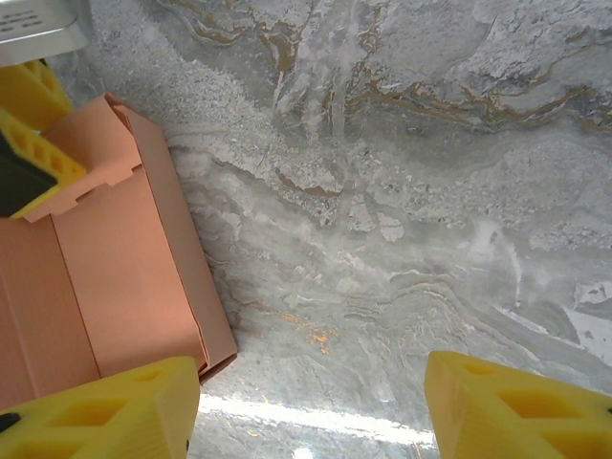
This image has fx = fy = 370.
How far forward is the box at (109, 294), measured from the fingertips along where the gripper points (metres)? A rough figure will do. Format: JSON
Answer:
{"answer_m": 0.13}
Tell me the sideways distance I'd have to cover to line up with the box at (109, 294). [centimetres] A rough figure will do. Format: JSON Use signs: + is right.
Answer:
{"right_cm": -13}
